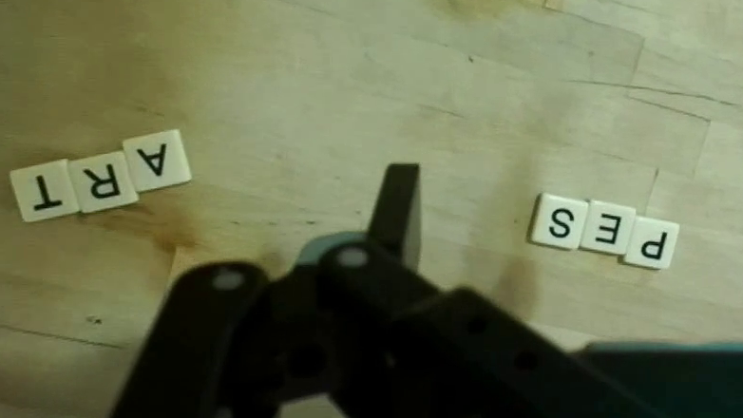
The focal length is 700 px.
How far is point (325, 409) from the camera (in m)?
0.263
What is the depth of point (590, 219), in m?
0.263
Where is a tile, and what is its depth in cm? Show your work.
Location: (44, 190)
Edge pixels: (16, 198), (72, 185)
Size in pixels = sqrt((72 - 16)^2 + (198 - 185)^2) = 57 px
Actual size: about 1.9 cm
Distance from the camera = focal length * actual size / size in pixels = 700 * 1.9 / 57 = 23.3 cm
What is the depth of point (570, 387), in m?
0.077
